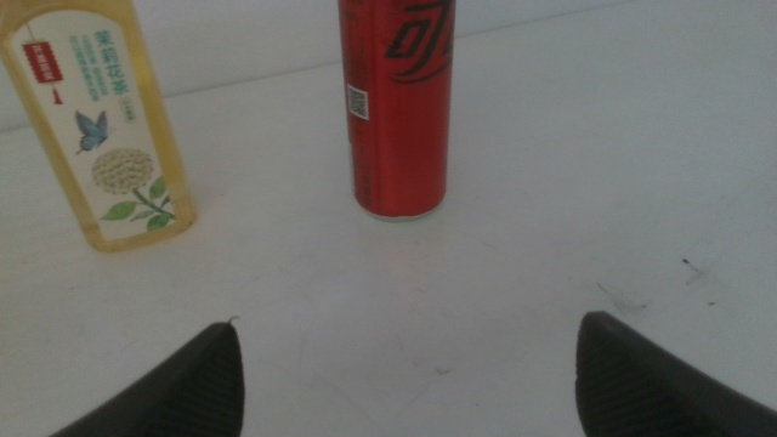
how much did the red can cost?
The photo can't tell me what the can cost.
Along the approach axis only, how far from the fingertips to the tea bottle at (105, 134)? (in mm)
159
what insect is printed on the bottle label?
A blue butterfly
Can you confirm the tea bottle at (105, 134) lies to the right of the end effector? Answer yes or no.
No.
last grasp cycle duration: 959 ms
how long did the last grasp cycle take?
959 ms
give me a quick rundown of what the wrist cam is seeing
A clear bottle of yellowish liquid with a floral label stands at the upper left, and a red can with black markings stands near the top center, its top cut off by the frame. Both are on a white surface with a few dark scuffs toward the right. Two dark gripper fingers show at the bottom edge.
